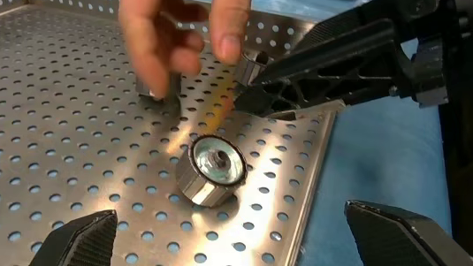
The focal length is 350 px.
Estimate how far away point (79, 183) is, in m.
0.20
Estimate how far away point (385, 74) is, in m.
0.15
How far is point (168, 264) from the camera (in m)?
0.16
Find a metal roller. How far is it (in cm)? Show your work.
Location: (211, 167)
Opposite edges: (185, 195), (235, 145)
Size in pixels = √((235 - 185)² + (195 - 145)²) = 71 px
Physical size ≈ 3.8 cm
Depth = focal length × physical size / size in pixels = 350 × 3.8 / 71 = 18.7 cm
